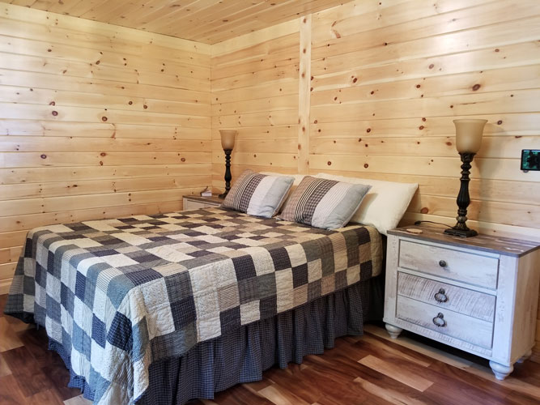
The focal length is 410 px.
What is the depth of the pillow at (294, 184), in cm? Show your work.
Edges: (261, 172), (305, 176)
Physical size ≈ 33.5 cm
Size in pixels = √((305 − 261)² + (176 − 172)²) = 44 px
Distance = focal length × physical size ÷ size in pixels = 410 × 33.5 ÷ 44 = 312.2 cm
